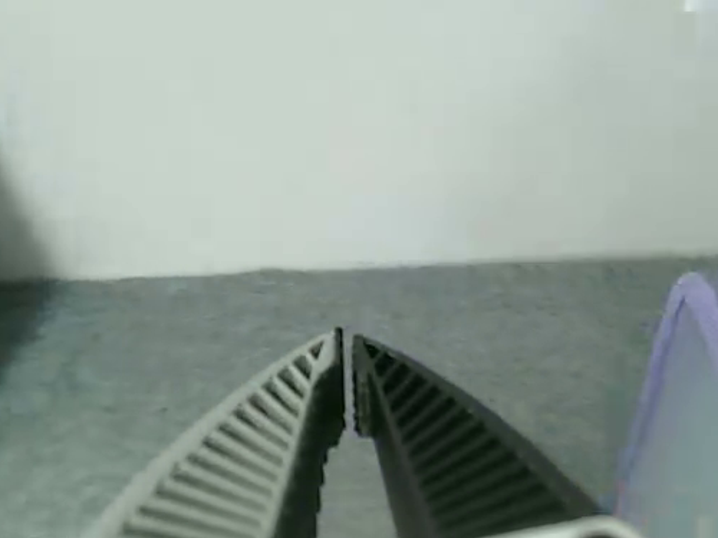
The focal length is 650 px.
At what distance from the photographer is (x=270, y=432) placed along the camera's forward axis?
0.321 feet

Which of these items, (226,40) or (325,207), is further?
(325,207)

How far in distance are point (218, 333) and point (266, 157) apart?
13.6 cm

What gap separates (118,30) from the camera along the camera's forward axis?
0.405 meters

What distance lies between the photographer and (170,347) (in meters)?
0.486

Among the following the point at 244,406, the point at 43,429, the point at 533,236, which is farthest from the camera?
the point at 533,236

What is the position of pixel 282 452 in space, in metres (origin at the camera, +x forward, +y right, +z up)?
(0.093, -0.011, -0.026)

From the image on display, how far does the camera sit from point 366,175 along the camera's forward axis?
47.5 cm

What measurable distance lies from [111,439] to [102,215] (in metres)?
0.168

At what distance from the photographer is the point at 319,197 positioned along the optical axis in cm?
48.9

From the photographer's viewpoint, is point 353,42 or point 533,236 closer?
point 353,42

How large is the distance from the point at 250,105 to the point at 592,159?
0.811 feet

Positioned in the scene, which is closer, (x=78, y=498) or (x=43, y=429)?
(x=78, y=498)

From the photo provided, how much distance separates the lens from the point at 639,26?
0.399 metres

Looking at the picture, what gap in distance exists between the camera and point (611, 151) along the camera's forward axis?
45.9 cm

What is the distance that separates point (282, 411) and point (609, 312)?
0.428 meters

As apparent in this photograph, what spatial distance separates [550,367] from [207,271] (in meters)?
0.280

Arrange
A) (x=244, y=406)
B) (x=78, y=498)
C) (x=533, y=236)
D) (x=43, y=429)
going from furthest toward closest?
(x=533, y=236)
(x=43, y=429)
(x=78, y=498)
(x=244, y=406)

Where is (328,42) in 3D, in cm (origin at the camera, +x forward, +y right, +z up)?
(40.9, -2.0, 14.4)

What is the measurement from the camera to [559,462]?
0.399 metres

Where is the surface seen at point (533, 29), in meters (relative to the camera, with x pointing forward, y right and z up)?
(0.401, 0.111, 0.152)

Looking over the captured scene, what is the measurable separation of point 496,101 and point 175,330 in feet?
0.945

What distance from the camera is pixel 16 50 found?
1.360 feet
